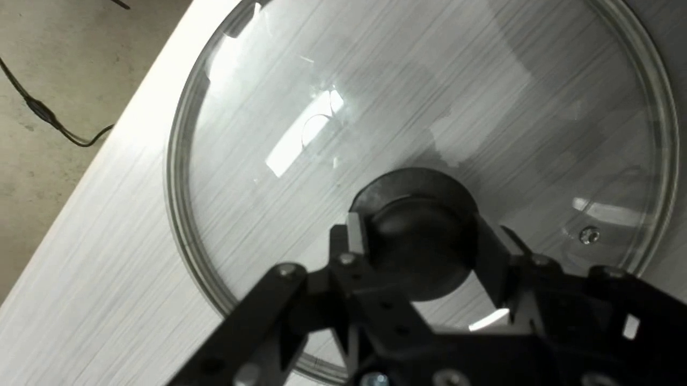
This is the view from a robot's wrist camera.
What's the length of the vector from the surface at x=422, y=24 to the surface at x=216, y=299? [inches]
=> 7.2 in
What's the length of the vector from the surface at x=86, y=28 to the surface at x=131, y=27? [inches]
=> 5.2 in
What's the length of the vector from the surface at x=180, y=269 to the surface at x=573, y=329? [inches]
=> 8.3 in
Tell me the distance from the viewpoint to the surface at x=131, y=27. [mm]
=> 1102 mm
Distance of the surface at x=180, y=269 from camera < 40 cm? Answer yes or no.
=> Yes
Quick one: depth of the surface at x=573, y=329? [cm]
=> 9.0 cm
